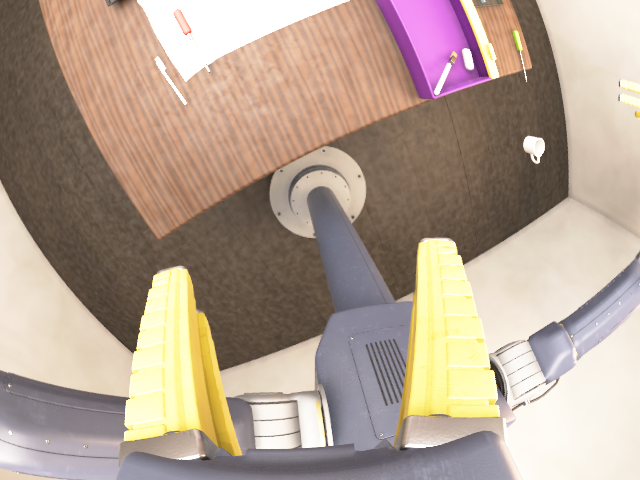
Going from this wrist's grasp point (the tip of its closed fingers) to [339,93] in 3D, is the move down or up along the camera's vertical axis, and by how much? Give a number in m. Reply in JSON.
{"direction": "up", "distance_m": 0.409}

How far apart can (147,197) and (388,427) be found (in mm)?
812

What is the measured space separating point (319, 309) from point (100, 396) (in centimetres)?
177.7

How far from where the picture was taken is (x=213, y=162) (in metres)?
0.666

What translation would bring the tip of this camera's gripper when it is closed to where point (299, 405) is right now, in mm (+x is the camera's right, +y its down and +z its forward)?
(-21, 211, 187)

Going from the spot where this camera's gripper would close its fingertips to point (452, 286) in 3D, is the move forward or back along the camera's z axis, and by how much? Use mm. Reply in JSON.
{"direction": "back", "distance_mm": 52}

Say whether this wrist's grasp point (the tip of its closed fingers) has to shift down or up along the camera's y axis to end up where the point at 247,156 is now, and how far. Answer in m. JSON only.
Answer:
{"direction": "up", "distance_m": 0.249}

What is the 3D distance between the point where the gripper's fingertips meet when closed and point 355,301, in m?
0.457

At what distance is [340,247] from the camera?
2.575ft

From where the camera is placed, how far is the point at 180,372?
6.8 centimetres

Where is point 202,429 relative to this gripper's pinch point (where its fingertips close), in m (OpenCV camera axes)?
(-0.022, 0.022, -0.093)

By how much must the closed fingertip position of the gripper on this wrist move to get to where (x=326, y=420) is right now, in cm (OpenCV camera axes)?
(1.7, 20.8, 14.7)

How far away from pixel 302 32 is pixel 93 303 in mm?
2407

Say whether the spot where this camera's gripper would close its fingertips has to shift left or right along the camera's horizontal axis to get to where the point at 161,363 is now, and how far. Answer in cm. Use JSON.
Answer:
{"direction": "left", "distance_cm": 4.3}

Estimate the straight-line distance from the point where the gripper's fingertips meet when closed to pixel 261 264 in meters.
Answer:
1.569

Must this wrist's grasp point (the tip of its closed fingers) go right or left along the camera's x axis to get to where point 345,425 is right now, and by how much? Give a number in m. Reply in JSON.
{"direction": "right", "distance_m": 0.043}

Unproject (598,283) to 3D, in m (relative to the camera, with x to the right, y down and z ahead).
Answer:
(1.877, 0.293, 1.080)

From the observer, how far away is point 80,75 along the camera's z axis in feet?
1.498

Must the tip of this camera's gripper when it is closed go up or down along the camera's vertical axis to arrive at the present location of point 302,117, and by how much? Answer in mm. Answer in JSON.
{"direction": "up", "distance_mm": 344}

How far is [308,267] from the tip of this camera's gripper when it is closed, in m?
1.585
